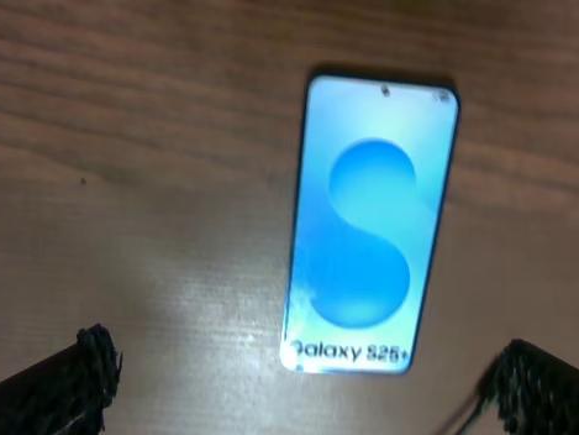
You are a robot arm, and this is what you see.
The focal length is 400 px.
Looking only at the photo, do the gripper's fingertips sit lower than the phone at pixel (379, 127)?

yes

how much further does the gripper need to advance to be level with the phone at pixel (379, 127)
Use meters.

0.119

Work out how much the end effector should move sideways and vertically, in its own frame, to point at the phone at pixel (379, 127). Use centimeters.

right: 3.5; up: 2.9

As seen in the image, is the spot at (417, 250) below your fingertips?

no

